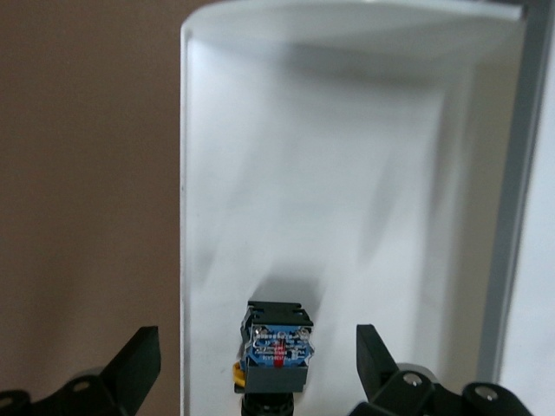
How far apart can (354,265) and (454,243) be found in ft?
0.213

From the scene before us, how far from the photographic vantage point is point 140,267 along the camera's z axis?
387 mm

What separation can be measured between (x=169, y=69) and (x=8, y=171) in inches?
7.79

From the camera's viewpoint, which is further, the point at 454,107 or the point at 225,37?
the point at 454,107

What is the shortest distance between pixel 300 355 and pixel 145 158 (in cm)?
28.6

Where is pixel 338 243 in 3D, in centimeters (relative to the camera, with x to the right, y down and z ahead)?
(3.5, 2.0, 19.8)

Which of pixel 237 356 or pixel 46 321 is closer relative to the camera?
pixel 237 356

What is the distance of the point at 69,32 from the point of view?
334 millimetres

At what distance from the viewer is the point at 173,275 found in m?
0.395

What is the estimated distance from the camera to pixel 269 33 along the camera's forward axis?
6.56 inches

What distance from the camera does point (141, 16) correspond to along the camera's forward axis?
344mm

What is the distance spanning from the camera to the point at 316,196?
191 mm

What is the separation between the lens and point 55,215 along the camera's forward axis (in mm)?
361

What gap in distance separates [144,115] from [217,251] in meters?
0.242

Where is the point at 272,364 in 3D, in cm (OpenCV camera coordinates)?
(-0.3, 7.8, 16.8)

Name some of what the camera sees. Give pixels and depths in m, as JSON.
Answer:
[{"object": "button", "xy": [275, 346], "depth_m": 0.168}]

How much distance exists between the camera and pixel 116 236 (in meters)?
0.377

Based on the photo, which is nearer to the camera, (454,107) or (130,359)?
(130,359)
